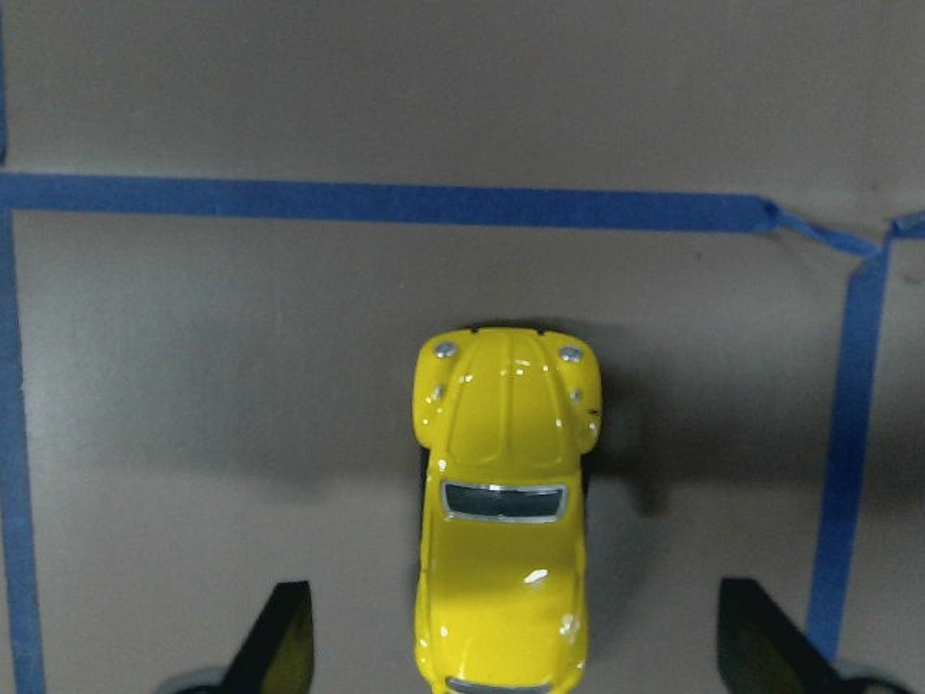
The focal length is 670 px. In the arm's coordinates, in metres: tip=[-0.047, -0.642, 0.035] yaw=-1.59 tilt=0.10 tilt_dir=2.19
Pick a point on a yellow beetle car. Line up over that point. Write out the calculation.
Yellow beetle car: at (502, 508)
Where the gripper would land: (518, 589)
Error right in the image ≈ -0.004 m
Error up in the image ≈ 0.020 m
Image right, in the arm's axes = (cos(yaw), sin(yaw)) = (cos(-1.59), sin(-1.59)) = (-0.019, -1.000)
Image up, in the arm's axes = (-sin(yaw), cos(yaw)) = (1.000, -0.019)
Move = error right × image right + error up × image up = -0.004 × (-0.019, -1.000) + 0.020 × (1.000, -0.019) = (0.020, 0.004) m
Goal = tip + move = (-0.047, -0.642) + (0.020, 0.004) = (-0.027, -0.638) m
Distance to move = √(0.020² + 0.004²) = 0.02040 m
Lined up before moving (within 0.02 m)? 0.02040 ≥ 0.02, so no
